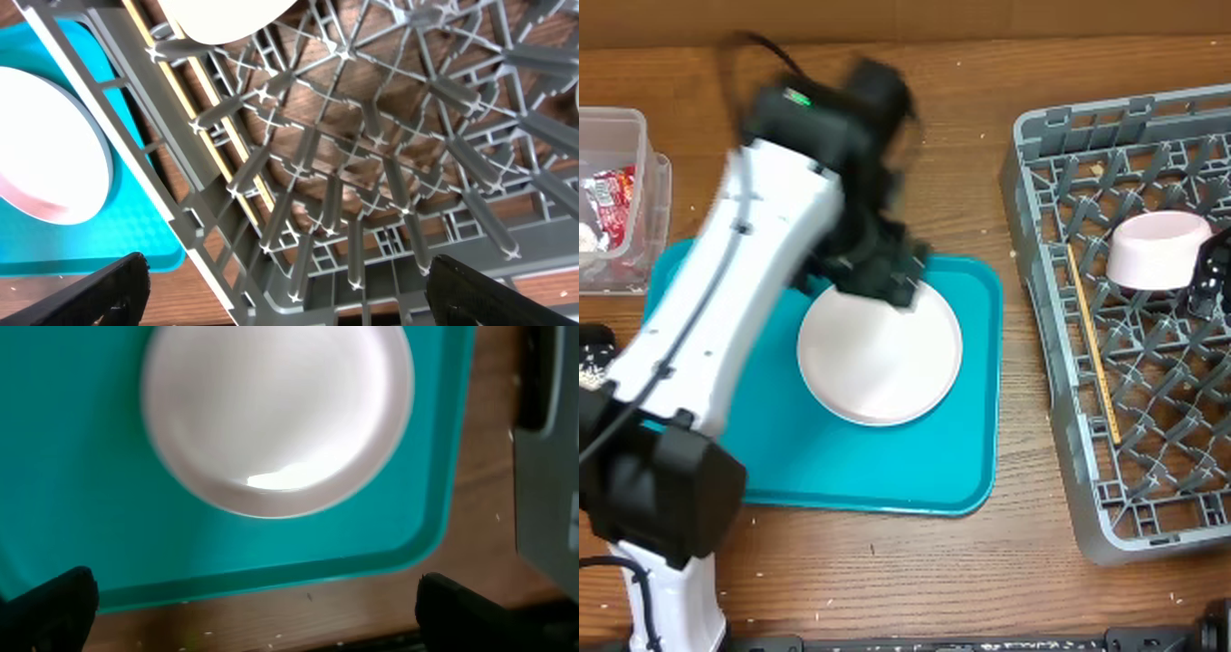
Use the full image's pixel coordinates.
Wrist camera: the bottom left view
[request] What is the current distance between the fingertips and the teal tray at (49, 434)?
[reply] That's about 0.226 m.
